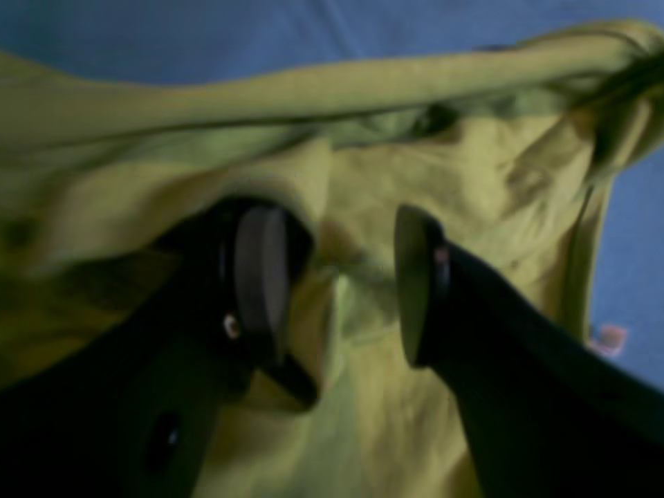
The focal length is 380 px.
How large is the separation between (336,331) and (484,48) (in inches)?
5.66

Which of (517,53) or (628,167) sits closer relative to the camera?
(517,53)

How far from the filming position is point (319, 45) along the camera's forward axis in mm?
169

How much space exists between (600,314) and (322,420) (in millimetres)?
129

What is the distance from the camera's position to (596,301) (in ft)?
0.54

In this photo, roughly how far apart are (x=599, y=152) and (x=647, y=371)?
0.10 m

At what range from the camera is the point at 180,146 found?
5.43 inches

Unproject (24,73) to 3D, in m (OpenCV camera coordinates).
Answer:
(-0.124, -0.071, 0.154)

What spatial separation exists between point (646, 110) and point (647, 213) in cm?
4.6

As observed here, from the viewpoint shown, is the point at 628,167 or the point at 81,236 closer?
the point at 81,236

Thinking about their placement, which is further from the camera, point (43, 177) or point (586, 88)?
point (586, 88)

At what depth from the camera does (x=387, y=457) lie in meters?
0.15

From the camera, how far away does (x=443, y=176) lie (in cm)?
13.7

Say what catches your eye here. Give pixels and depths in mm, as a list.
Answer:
- shirt [484,181]: 140 mm

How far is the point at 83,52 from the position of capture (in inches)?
6.41

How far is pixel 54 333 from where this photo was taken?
13.3cm

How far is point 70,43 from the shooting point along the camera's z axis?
0.533ft

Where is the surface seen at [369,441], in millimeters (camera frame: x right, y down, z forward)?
(16, 79, 155)
